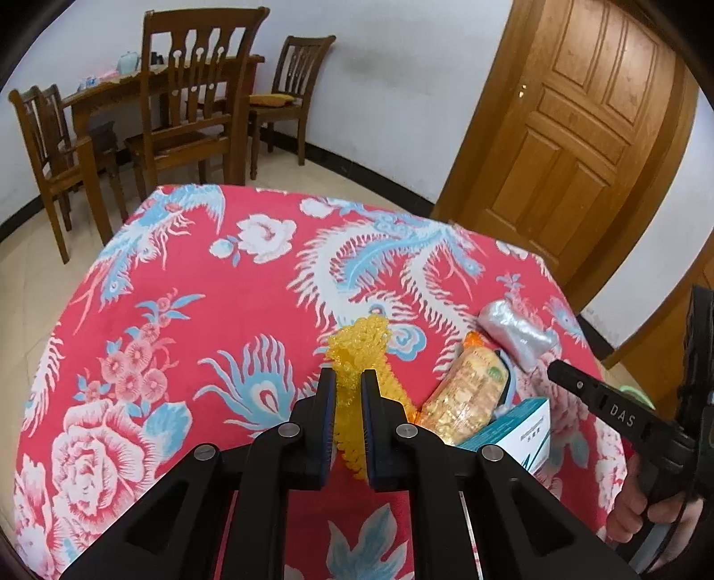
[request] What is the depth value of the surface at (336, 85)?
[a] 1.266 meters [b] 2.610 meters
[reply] a
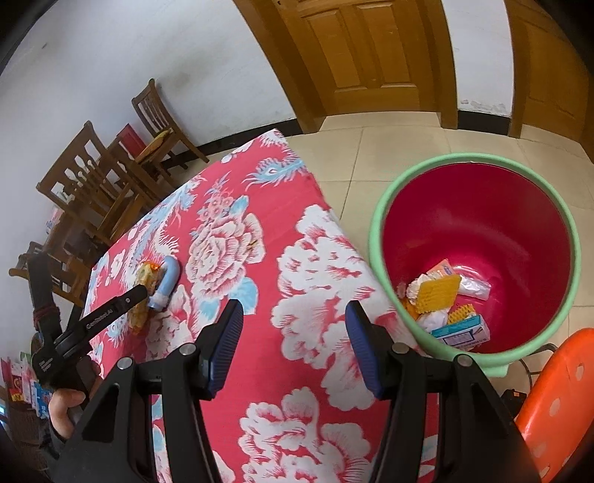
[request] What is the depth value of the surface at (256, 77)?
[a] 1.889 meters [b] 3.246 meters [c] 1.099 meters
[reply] c
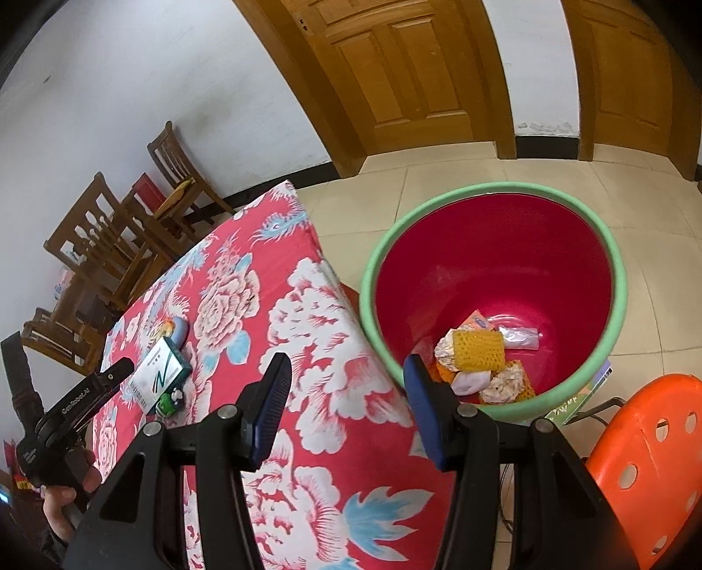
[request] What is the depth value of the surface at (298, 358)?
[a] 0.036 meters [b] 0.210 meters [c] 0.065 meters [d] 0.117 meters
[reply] b
